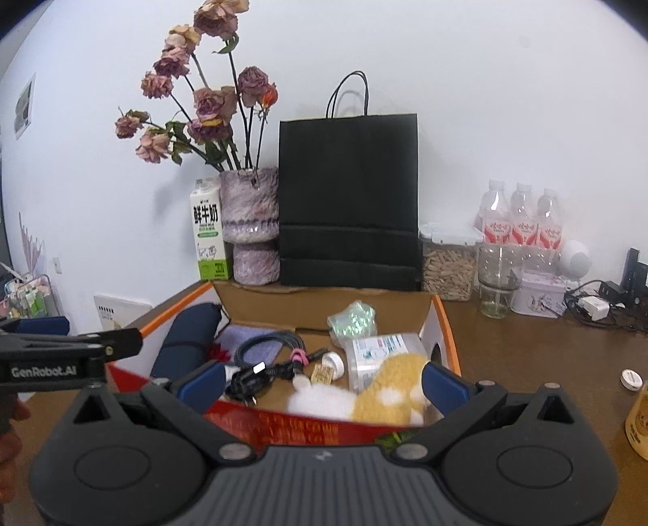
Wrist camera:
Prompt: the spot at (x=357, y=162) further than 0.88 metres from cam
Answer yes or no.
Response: No

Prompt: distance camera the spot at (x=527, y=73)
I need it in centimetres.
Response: 38.7 centimetres

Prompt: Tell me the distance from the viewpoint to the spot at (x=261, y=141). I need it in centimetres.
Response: 61.0 centimetres

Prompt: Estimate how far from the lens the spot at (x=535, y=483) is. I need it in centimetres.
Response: 3.8 centimetres

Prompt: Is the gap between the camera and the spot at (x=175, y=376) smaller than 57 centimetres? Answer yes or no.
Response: Yes

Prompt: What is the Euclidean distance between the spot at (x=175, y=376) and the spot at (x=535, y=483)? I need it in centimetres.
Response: 29.8 centimetres

